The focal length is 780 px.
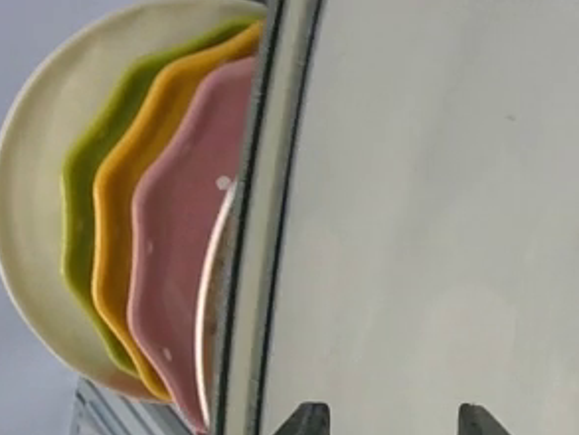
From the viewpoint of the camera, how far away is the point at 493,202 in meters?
0.205

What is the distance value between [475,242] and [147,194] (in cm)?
13.9

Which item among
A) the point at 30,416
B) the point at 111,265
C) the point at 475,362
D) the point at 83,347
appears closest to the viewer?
the point at 475,362

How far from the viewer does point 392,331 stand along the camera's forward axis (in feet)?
0.658

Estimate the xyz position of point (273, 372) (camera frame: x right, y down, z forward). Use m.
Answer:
(-0.004, 0.038, 0.189)

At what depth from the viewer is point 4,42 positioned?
24.31 inches

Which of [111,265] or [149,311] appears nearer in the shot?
[149,311]

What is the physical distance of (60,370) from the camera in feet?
2.626

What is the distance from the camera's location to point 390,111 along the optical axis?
0.609 ft

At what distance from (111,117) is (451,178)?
0.625ft

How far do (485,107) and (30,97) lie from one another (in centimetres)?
22.8

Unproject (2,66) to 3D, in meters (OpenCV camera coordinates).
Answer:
(-0.209, -0.109, 0.625)

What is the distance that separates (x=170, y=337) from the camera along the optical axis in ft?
1.014

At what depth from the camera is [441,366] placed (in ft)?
0.688

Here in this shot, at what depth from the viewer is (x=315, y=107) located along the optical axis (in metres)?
0.175

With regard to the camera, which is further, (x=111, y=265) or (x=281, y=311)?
(x=111, y=265)

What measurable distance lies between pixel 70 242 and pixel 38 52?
1.067 feet

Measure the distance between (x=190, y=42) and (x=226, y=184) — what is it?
0.084 meters

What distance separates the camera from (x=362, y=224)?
190 mm

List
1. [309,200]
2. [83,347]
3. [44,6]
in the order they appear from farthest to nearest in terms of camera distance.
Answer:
[44,6], [83,347], [309,200]

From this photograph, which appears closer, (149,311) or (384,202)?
(384,202)

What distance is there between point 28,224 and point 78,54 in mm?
79

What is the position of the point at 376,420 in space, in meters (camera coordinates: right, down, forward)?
(0.023, 0.055, 0.204)
